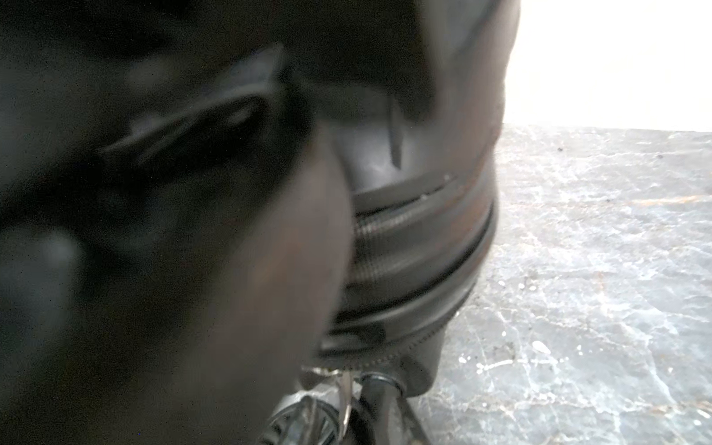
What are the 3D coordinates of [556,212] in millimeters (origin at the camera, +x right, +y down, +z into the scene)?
(187, -9, 278)

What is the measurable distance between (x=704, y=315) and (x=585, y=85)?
31.1cm

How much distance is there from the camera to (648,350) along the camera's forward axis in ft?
0.58

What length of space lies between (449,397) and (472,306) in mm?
65

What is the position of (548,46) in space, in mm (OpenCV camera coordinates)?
(245, -208, 388)

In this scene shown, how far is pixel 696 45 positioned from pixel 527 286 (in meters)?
0.37

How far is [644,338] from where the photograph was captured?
0.600 ft

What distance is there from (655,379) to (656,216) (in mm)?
162

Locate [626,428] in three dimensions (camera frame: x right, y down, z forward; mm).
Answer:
(139, 99, 149)

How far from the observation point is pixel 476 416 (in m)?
0.16

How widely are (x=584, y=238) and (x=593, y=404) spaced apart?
138 mm

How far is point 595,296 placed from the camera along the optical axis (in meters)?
0.21

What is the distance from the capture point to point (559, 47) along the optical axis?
15.17 inches

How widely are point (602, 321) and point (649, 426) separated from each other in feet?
0.19

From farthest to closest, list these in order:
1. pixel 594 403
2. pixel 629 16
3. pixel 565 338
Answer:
pixel 629 16 > pixel 565 338 > pixel 594 403

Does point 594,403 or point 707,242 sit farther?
point 707,242

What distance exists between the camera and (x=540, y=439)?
5.83 inches

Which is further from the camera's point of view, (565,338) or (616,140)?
(616,140)

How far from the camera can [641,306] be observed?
200 millimetres

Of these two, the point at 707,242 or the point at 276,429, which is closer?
the point at 276,429

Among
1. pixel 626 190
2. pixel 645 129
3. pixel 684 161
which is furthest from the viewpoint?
pixel 645 129

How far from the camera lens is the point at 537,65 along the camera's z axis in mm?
401

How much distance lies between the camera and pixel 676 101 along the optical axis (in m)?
0.38
